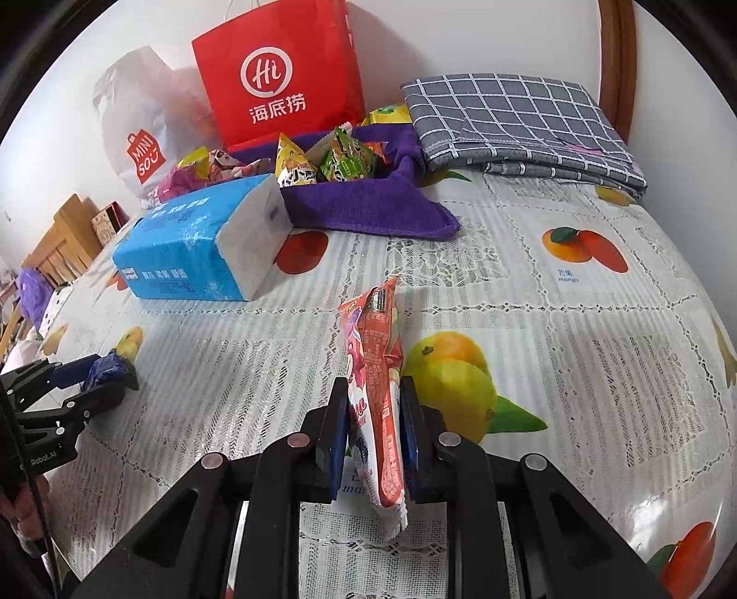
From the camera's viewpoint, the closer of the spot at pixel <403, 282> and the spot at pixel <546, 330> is the spot at pixel <546, 330>.
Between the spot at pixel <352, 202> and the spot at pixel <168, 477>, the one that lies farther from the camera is the spot at pixel <352, 202>.
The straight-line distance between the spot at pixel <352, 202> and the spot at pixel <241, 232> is 83 mm.
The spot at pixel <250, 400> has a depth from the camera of 132 mm.
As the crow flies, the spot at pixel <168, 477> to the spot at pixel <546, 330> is 220 mm.
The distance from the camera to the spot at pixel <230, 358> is 152 mm.
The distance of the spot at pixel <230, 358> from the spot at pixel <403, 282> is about 115 mm.
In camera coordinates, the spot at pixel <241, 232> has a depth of 165 mm.
